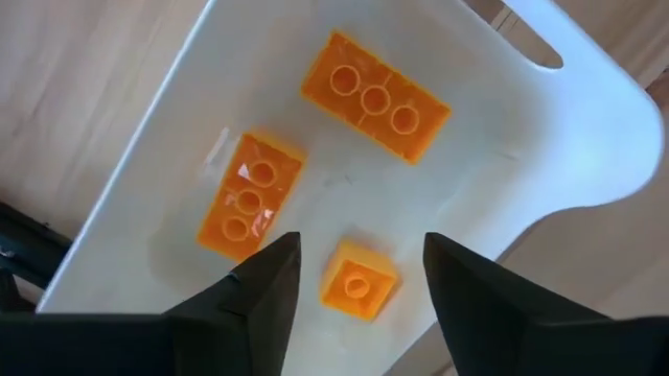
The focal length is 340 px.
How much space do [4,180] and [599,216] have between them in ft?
1.14

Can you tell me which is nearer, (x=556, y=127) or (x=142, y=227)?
(x=556, y=127)

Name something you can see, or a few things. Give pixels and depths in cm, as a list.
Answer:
- small square yellow-orange studded brick (358,281): 19.2 cm

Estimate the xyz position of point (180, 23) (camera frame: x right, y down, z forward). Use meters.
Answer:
(-0.077, -0.083, 0.165)

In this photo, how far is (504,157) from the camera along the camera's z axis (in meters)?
0.18

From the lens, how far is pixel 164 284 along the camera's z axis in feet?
0.69

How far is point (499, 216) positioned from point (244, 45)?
0.15 meters

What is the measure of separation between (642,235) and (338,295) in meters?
0.19

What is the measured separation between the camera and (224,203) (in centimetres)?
16.8

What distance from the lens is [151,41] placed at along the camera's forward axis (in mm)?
167

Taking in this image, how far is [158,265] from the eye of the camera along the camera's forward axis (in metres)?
0.21

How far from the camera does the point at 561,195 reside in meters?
0.13

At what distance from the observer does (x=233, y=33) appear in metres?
0.17

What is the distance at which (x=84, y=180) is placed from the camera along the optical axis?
19.0 cm

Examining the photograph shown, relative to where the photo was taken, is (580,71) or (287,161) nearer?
(580,71)

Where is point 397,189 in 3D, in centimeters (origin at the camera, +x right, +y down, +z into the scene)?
(3.4, -0.1, 19.2)

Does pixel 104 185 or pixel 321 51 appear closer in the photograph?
pixel 321 51

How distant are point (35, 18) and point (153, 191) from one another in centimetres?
9.8
